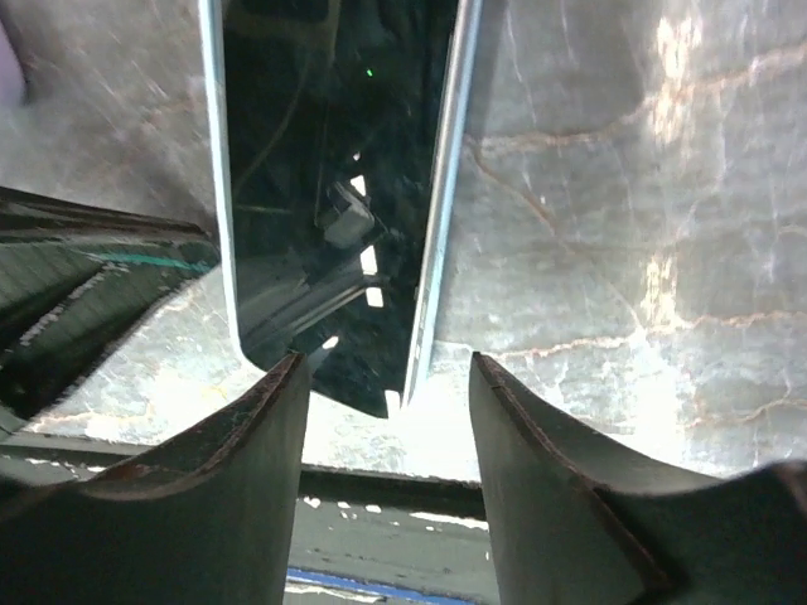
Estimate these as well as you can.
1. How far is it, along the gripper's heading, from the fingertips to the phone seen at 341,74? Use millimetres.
63
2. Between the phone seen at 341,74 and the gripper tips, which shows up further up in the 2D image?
the phone seen at 341,74
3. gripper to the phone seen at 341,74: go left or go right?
left
